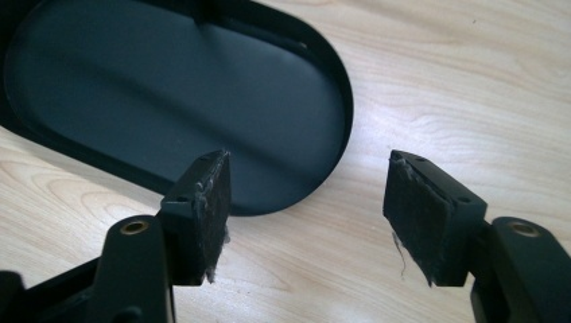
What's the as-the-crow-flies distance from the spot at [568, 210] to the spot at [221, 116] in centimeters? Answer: 26.8 cm
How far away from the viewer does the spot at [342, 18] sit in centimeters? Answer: 24.5 cm
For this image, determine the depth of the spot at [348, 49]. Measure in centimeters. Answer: 24.0 cm
